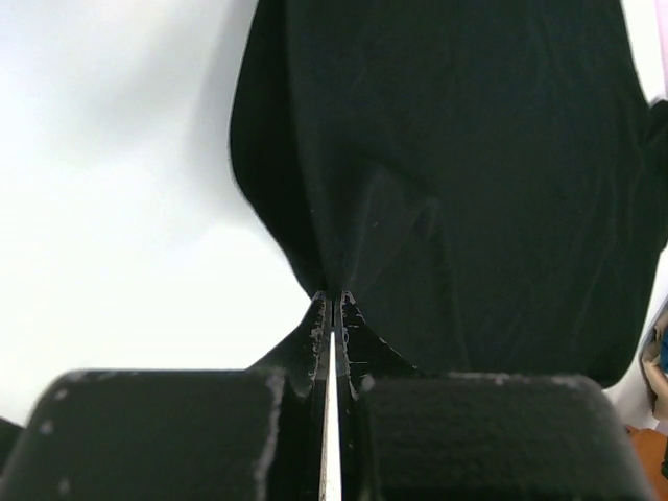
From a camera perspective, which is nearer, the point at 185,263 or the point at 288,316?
the point at 185,263

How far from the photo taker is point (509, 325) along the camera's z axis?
443 mm

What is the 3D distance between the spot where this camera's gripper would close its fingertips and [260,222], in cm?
13.5

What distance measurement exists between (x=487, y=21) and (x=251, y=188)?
0.252 meters

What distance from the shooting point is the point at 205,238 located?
252 millimetres

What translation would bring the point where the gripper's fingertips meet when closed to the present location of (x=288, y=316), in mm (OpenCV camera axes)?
(-34, 28, 147)

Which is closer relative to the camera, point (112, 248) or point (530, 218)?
point (112, 248)

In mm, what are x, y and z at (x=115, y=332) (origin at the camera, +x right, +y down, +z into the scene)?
(-130, 46, 236)

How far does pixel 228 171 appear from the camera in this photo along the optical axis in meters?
0.251

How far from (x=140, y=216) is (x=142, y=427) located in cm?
22.3

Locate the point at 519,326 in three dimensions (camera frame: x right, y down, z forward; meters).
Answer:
(0.203, 0.081, 0.453)

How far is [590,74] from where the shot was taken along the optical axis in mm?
432

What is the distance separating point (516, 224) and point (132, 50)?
36.4 cm

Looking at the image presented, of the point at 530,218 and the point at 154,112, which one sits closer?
the point at 154,112

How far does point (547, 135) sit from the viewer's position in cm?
41.7

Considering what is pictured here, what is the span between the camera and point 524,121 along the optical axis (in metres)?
0.396

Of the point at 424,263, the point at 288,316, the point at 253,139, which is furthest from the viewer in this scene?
the point at 424,263

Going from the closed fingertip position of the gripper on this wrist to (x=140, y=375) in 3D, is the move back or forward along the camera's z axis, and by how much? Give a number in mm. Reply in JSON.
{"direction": "back", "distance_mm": 114}

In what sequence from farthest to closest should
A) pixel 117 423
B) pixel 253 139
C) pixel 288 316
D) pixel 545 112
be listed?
1. pixel 545 112
2. pixel 288 316
3. pixel 253 139
4. pixel 117 423

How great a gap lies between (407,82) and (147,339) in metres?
0.257

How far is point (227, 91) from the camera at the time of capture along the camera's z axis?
240mm

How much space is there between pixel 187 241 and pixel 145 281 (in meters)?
0.033

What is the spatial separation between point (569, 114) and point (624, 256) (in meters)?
0.239

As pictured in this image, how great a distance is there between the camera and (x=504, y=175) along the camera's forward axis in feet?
1.299

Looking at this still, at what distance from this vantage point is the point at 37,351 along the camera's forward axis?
0.218 meters

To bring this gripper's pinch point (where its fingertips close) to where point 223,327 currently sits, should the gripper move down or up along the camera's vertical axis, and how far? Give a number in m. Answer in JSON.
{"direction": "down", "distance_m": 0.031}

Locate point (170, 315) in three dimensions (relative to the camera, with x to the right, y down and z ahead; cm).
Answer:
(-10.3, 3.8, 25.2)
